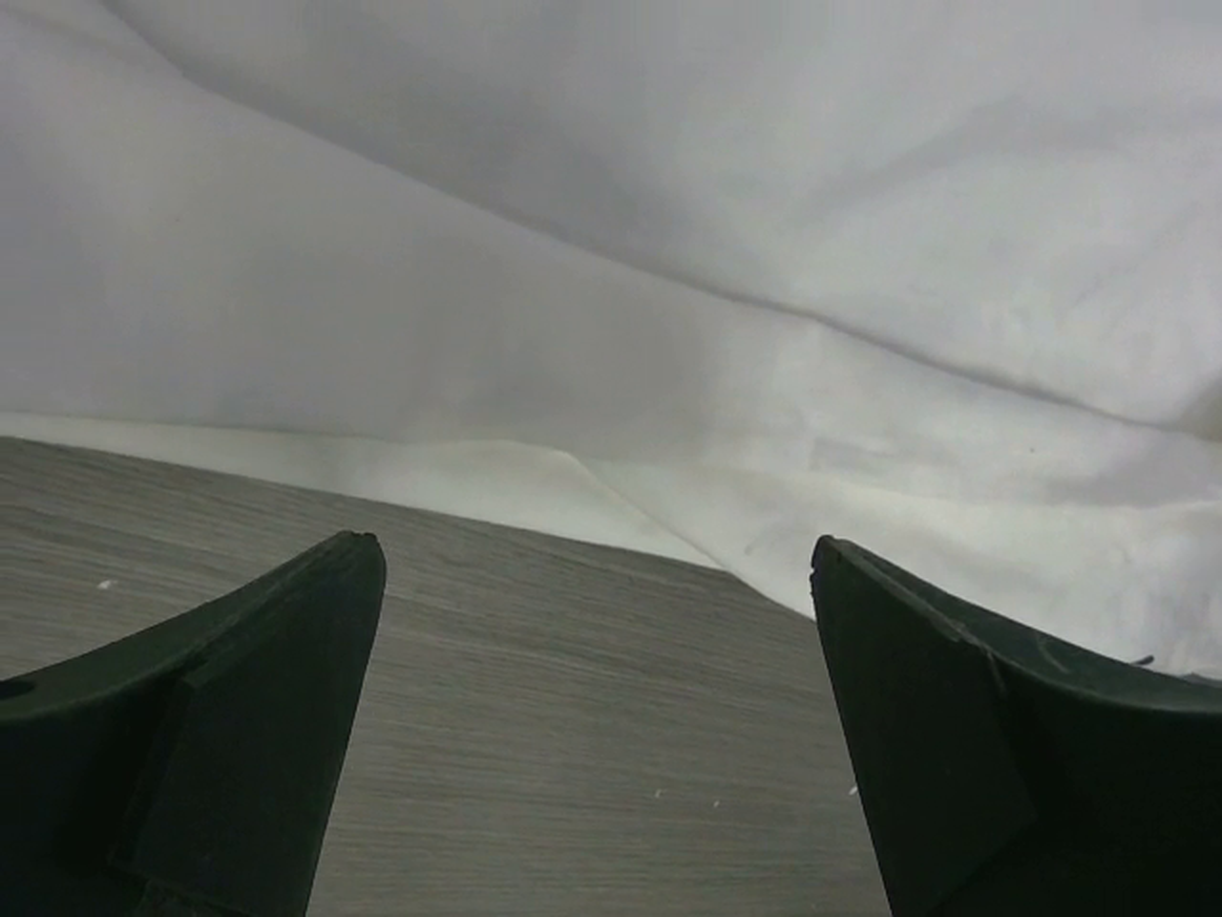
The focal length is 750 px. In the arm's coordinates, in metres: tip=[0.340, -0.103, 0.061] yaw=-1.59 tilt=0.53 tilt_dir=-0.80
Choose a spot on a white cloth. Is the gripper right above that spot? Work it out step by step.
White cloth: pixel (711, 281)
Going straight down, the gripper lands at: (526, 450)
Error right in the image ≈ 0.048 m
Error up in the image ≈ 0.038 m
Image right, in the arm's axes = (cos(yaw), sin(yaw)) = (cos(-1.59), sin(-1.59)) = (-0.019, -1.000)
Image up, in the arm's axes = (-sin(yaw), cos(yaw)) = (1.000, -0.019)
Move = error right · image right + error up · image up = 0.048 · (-0.019, -1.000) + 0.038 · (1.000, -0.019) = (0.037, -0.049) m
New position = tip + move = (0.340, -0.103) + (0.037, -0.049) = (0.377, -0.152) m
Length of the move = √(0.037² + (-0.049)²) = 0.061 m
Lined up (within 0.02 m)? 0.061 ≥ 0.02, so no
